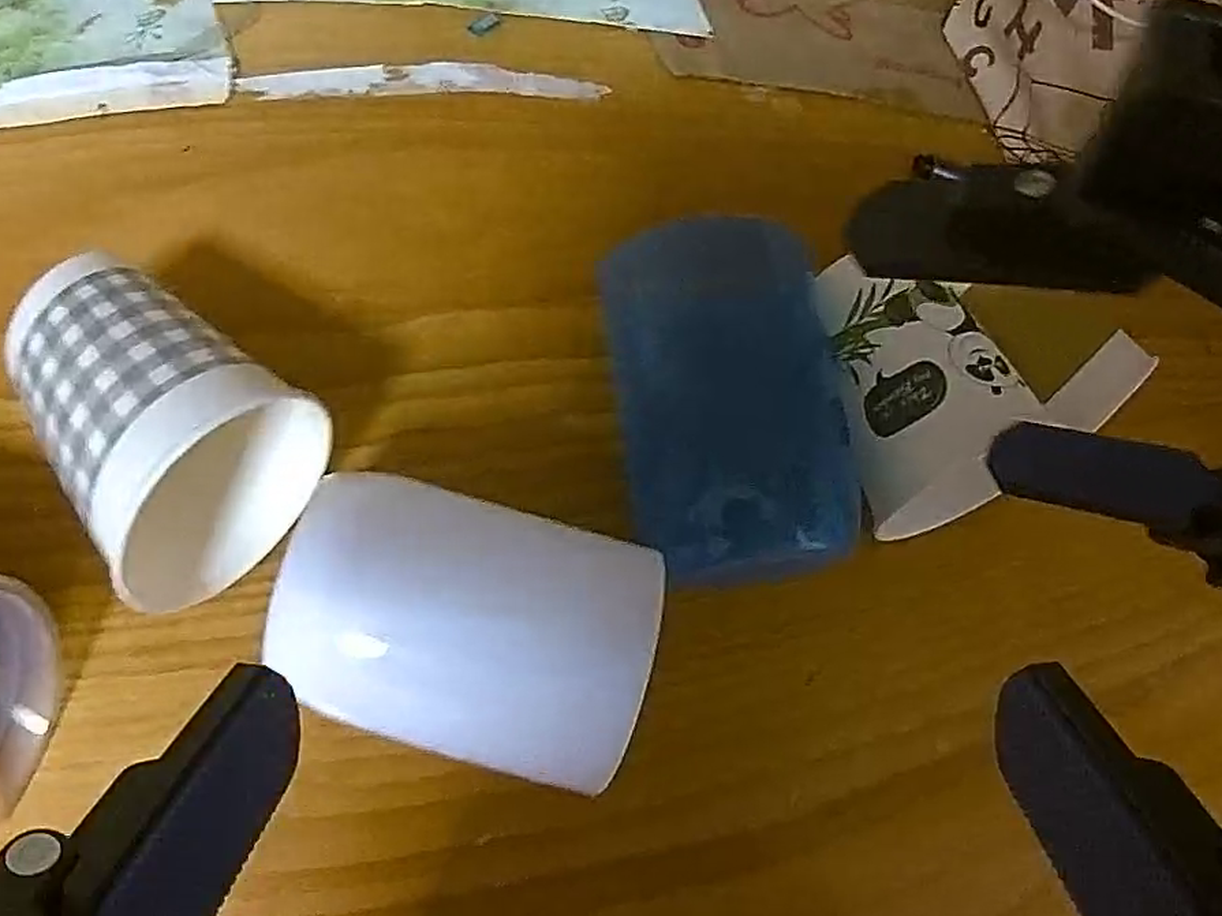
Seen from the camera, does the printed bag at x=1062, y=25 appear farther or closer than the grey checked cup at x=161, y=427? Farther
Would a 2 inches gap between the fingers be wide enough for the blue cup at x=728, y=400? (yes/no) No
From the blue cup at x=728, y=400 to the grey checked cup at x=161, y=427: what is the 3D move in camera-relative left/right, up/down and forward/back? Left by 5.1 inches / down by 0.3 inches / back by 2.6 inches
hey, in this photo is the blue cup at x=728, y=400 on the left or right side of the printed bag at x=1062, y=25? Left
